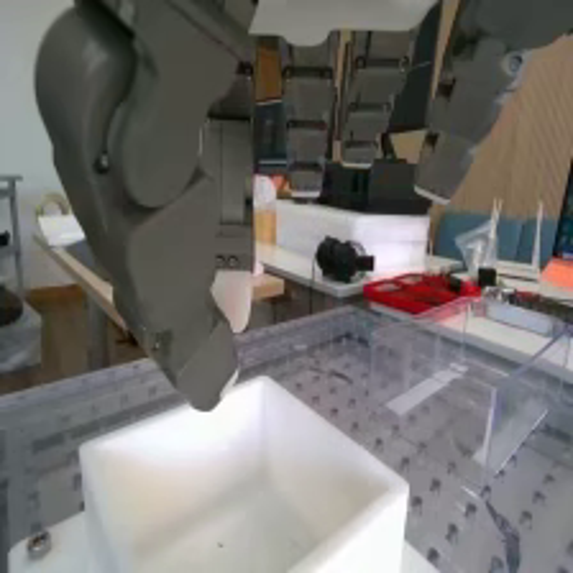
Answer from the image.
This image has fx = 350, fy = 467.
Q1. i need the depth for pixel <441, 216>
Report lengths in meters.
A1. around 2.879 m

Q2. Depth-wise, which is further back, pixel <21, 139> or pixel <308, 395>?
A2. pixel <21, 139>

Q3. What's the depth of the white container at pixel <344, 492> in this frame? Report lengths in meters.
A3. around 0.172 m

